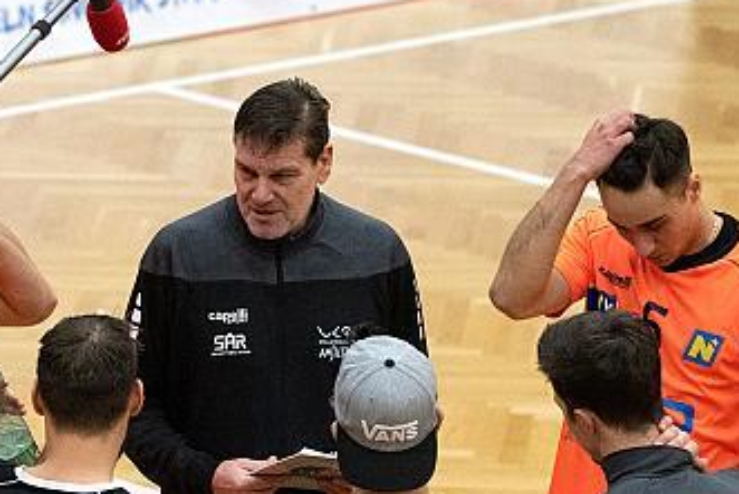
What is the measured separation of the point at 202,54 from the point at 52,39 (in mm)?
891

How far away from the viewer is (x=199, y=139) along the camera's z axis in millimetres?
25311

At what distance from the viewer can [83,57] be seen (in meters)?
28.0

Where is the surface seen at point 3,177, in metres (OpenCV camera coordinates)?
(-1.79, -0.34, 24.30)

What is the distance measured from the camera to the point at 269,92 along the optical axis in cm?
1198

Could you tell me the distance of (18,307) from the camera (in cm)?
1306

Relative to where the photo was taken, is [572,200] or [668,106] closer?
[572,200]

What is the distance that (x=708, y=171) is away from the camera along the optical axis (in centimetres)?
2431

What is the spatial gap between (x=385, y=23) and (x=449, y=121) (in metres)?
3.19

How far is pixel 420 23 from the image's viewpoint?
95.5 feet

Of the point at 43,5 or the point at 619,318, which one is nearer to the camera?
the point at 619,318

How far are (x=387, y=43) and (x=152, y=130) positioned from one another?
3.10 meters

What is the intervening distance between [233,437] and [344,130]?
13.8m

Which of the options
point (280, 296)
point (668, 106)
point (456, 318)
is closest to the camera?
point (280, 296)

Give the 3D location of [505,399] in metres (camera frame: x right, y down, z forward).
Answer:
(0.54, 0.61, 19.85)

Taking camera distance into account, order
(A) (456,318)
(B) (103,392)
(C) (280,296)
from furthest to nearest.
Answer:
(A) (456,318), (C) (280,296), (B) (103,392)

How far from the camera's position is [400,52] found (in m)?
28.1

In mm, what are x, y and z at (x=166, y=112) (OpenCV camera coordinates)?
(-1067, -704, 26143)

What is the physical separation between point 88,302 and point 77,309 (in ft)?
0.54

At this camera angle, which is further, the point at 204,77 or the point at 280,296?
the point at 204,77

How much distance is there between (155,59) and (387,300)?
1583cm

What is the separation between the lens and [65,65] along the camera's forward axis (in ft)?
91.1

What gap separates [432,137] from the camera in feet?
83.9
